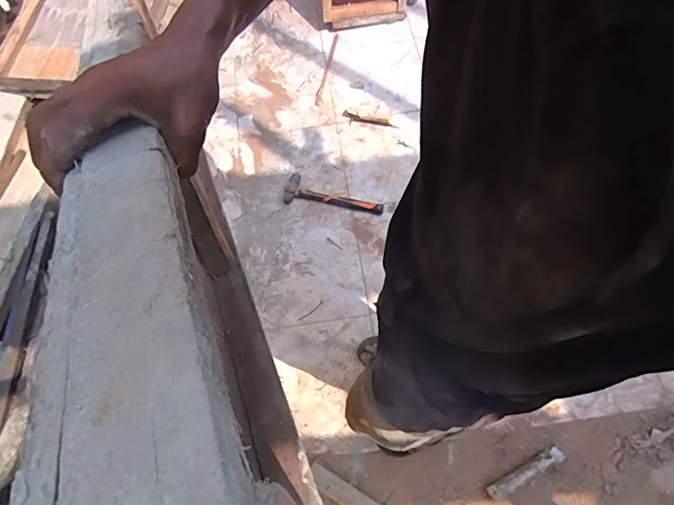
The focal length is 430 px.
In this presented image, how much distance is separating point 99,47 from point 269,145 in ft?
4.160

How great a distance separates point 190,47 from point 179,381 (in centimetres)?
26.7

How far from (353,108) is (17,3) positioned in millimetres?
1754

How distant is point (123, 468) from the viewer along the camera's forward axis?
0.473 ft

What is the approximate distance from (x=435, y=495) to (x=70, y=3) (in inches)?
101.57

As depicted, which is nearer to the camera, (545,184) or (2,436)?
(545,184)

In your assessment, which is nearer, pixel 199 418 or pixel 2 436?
pixel 199 418

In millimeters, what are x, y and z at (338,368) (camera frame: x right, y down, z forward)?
(3, 359, 1331)

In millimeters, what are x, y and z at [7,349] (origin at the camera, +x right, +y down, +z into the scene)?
(-1020, 300, 1328)

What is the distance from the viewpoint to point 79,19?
77.92 inches

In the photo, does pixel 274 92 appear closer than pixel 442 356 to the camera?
No

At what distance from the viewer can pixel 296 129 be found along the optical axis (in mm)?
1737

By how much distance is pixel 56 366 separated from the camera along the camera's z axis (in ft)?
0.596

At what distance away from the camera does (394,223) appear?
595 millimetres

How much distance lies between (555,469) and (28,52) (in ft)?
7.972

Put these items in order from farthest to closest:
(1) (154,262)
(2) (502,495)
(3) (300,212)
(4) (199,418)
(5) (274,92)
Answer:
(5) (274,92) > (3) (300,212) > (2) (502,495) > (1) (154,262) > (4) (199,418)

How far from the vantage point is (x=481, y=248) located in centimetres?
33.5

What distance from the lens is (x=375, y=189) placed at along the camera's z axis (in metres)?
1.598

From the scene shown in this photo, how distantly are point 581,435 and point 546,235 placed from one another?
49.27 inches

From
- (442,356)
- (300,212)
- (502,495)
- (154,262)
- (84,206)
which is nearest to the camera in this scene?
(154,262)

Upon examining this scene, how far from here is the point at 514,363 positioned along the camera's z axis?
0.378 m

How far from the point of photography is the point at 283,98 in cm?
181.8

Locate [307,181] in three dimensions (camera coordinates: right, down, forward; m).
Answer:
(-0.111, -0.269, 1.621)
